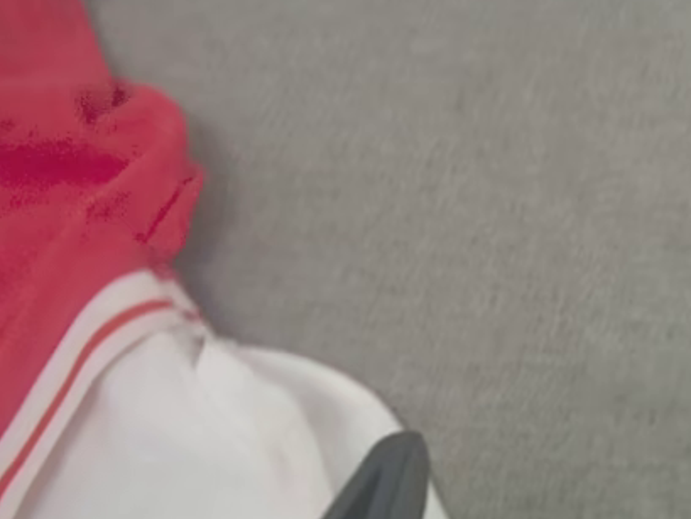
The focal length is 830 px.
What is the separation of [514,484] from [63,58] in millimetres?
178

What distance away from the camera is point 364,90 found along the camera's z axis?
26.6 cm

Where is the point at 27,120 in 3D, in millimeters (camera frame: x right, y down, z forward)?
(-77, -34, 244)

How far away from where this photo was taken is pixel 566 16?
0.27 m

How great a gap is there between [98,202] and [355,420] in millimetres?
85

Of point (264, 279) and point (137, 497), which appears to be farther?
point (264, 279)

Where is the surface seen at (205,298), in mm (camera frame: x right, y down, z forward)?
(-34, 11, 236)

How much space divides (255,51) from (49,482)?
151 mm

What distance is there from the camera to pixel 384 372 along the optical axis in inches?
8.15

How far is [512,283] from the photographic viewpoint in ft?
0.69

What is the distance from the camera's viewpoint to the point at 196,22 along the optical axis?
311mm

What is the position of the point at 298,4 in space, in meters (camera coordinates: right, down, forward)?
(-0.014, -0.085, 0.303)

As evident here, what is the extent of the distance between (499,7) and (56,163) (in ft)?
0.45

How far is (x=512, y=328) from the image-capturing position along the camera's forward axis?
0.665ft

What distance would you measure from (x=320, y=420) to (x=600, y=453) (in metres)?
0.06

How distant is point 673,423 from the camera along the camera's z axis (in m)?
0.18

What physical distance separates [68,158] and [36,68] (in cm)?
3.7

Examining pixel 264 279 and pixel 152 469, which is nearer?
pixel 152 469

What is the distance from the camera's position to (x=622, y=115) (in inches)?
9.16

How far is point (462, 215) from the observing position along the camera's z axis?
0.23 meters
